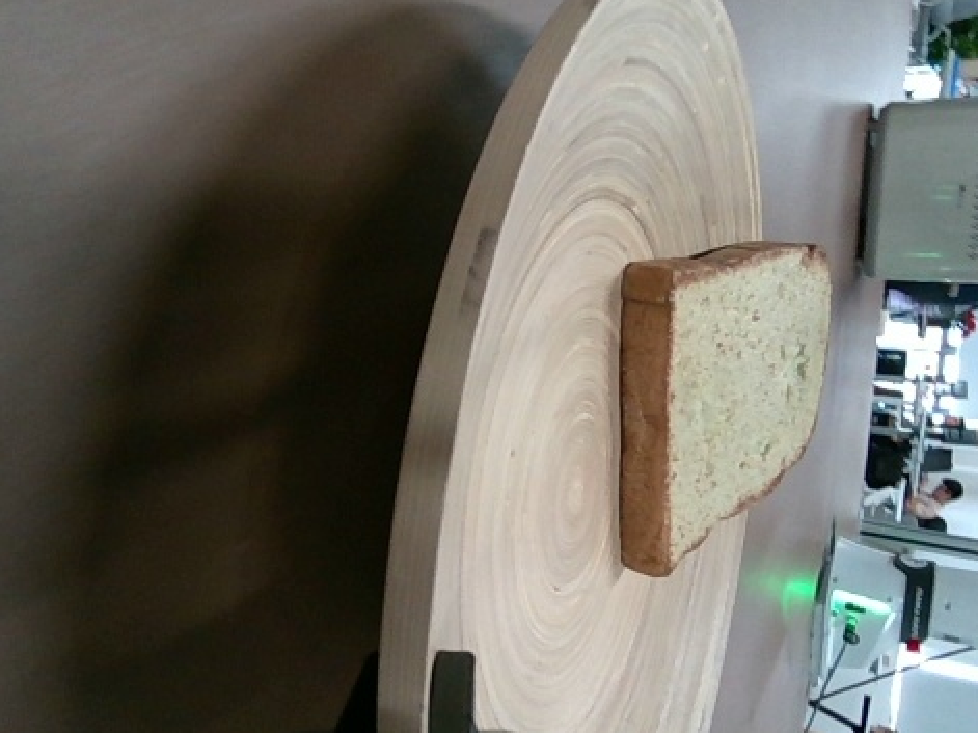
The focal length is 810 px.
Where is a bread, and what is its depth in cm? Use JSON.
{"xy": [725, 329], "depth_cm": 29.1}
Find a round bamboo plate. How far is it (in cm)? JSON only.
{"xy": [619, 152], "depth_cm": 22.7}
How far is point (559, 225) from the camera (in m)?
0.207
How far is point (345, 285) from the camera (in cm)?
18.4
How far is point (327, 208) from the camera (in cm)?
17.6
